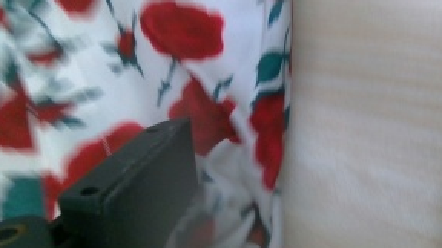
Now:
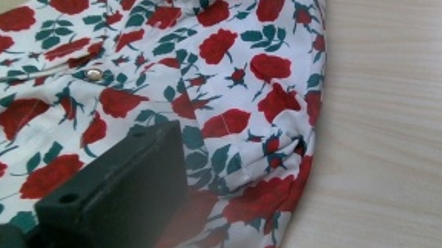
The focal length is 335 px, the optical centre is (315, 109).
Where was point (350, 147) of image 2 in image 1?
[342, 195]
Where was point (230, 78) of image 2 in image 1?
[116, 52]
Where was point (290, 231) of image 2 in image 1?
out of view
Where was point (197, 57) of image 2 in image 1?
[46, 1]
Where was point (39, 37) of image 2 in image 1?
out of view
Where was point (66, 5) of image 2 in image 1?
out of view
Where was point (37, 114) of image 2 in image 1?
out of view
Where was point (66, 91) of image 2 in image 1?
out of view
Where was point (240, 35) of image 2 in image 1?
out of view
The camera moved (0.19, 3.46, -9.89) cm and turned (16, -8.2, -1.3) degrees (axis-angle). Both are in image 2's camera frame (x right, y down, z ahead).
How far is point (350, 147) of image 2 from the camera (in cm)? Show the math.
Same point in image 1: (342, 195)
Lens distortion: small
With the camera's turn undone = (342, 195) rotated by (-16, 8.2, 1.3) degrees = (395, 311)
Parallax in y = 311 - 147 = 164 px
Pixels from centre = 311 - 109 = 202 px
Depth = (focal length × move down - pixels from centre × move ahead) / parallax = (335 × 3.46 - 202 × (-9.89)) / 164 = (1159.1 - (-1997.78)) / 164 = 3156.88 / 164 = 19.2 cm
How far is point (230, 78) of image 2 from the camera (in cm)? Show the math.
Same point in image 1: (116, 52)
Lens distortion: small
With the camera's turn undone = (116, 52) rotated by (-16, 8.2, 1.3) degrees = (178, 143)
Parallax in y = 143 - 78 = 65 px
Pixels from centre = 143 - 109 = 34 px
Depth = (focal length × move down - pixels from centre × move ahead) / parallax = (335 × 3.46 - 34 × (-9.89)) / 65 = (1159.1 - (-336.26)) / 65 = 1495.36 / 65 = 23.0 cm
